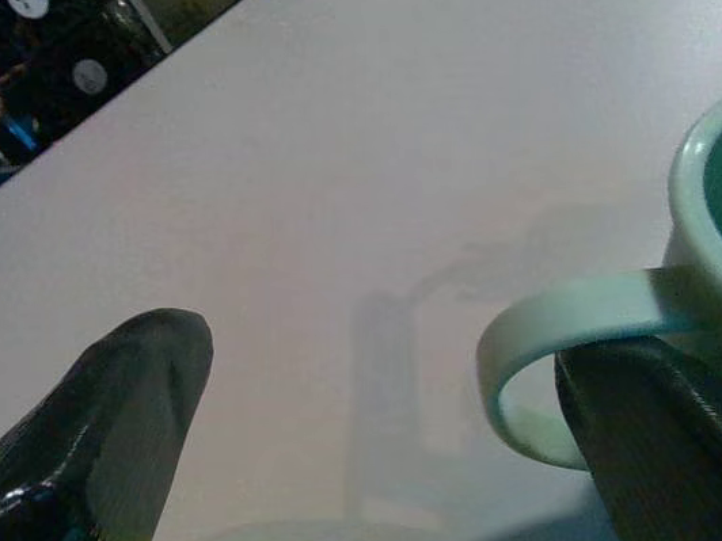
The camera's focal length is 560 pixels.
When you look at this picture and think about how far things are from the camera, which would you say is nearer, pixel (649, 378) or pixel (40, 109)? Reply in plain English. When pixel (649, 378) and pixel (40, 109) are compared by distance to the camera, the closer is pixel (649, 378).
Work out how far pixel (312, 263) is from the camera's viewpoint. Reply in plain English. From the viewpoint of this photo, pixel (312, 263) is 9.4 in away.
please estimate depth for pixel (612, 167)
Reply in plain English. The picture puts pixel (612, 167) at a depth of 8.4 in.
Please report the distance between the lens and pixel (98, 349). Reply in plain English. Pixel (98, 349) appears at a camera distance of 3.0 in.
What's the range from the camera to pixel (204, 343)? Reply in plain English. The camera sees pixel (204, 343) at a depth of 3.8 in.
